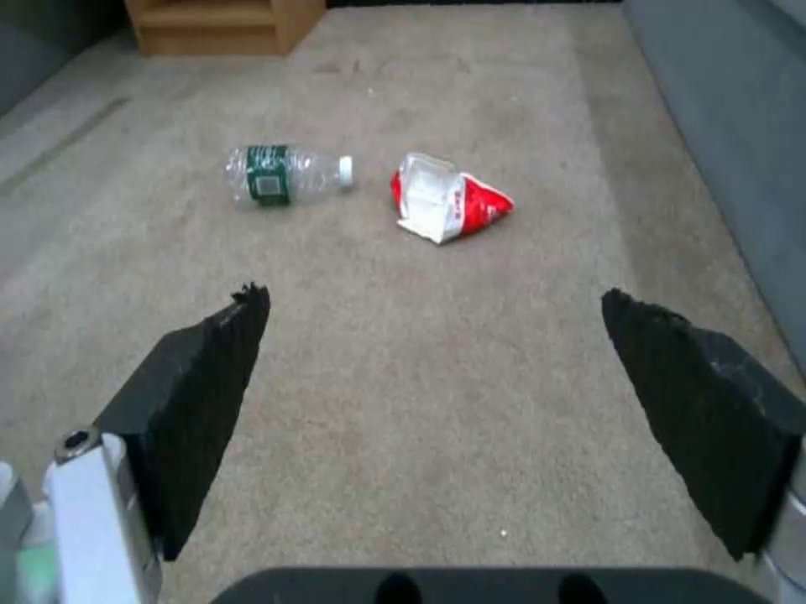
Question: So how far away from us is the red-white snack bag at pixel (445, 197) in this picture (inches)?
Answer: 20.4 inches

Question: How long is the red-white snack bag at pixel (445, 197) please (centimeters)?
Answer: 13.4 centimeters

